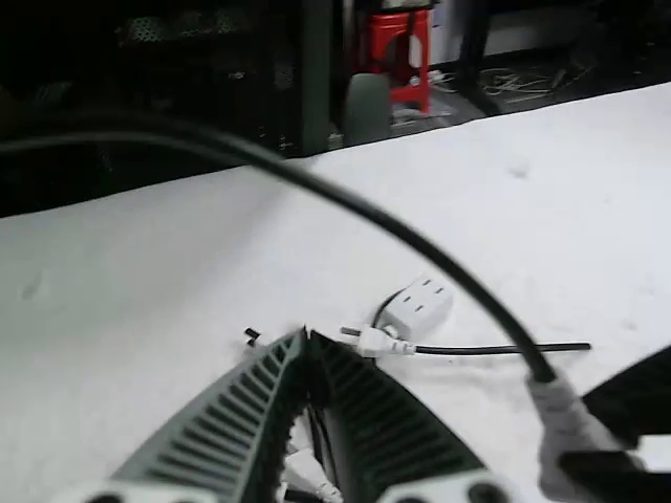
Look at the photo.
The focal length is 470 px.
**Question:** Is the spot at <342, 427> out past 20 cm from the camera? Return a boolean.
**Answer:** False

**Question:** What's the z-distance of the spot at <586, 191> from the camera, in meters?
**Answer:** 0.464

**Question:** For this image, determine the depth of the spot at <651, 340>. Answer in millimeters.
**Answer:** 334

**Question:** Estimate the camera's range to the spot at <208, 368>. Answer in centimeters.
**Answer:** 33.4

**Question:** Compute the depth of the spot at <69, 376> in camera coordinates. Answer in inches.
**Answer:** 13.2

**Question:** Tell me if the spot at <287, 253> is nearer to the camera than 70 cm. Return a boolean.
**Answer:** True

